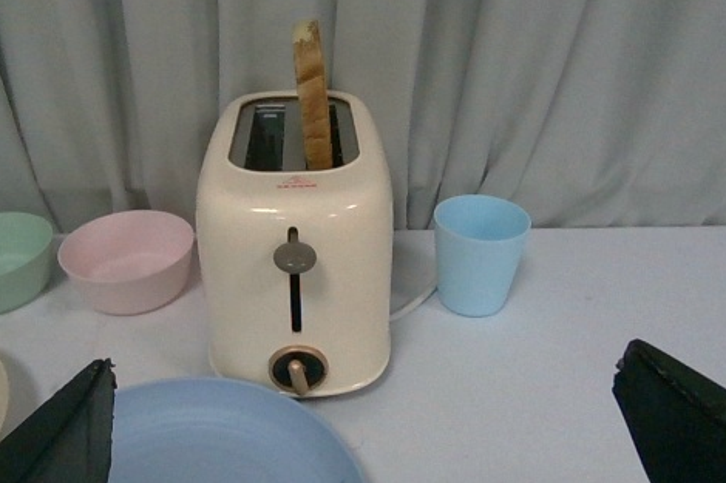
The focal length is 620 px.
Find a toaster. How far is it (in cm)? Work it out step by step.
Position in the image: (295, 241)
Opposite edges: (198, 243), (391, 243)
Size in the image = 391 − 198 = 193 px
True size ≈ 12.1 cm
Distance from the camera = focal length × true size ÷ size in the image = 620 × 12.1 ÷ 193 = 38.9 cm
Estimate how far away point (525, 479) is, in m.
0.379
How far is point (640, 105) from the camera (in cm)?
54.2
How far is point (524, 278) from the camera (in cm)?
55.6
